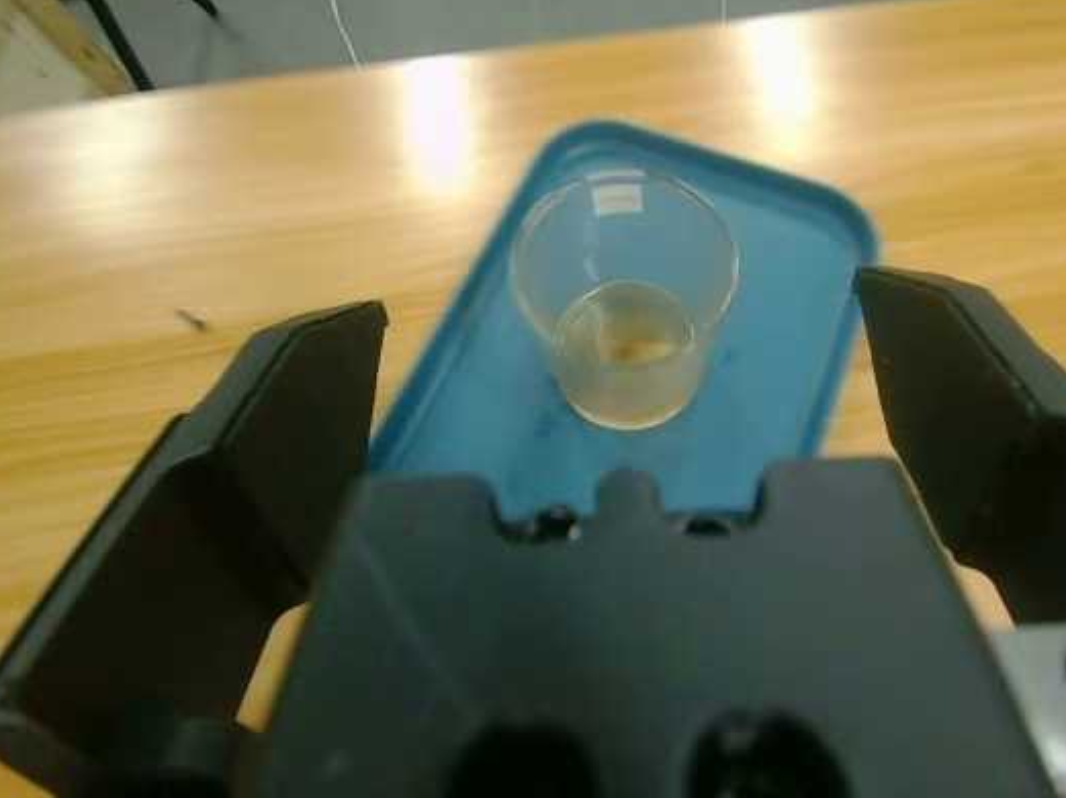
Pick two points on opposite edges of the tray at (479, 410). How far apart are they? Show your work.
Actual size ≈ 17.1 cm
Opposite edges: (463, 285), (830, 407)
Apparent size = √((830 - 463)² + (407 - 285)²) = 387 px
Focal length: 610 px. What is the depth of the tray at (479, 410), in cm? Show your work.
Depth = focal length · actual size / apparent size = 610 · 17.1 / 387 = 27.0 cm
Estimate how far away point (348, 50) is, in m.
1.385
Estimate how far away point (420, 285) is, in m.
0.290
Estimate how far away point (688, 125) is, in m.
0.320
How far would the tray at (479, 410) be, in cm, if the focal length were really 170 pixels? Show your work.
Depth = focal length · actual size / apparent size = 170 · 17.1 / 387 = 7.5 cm
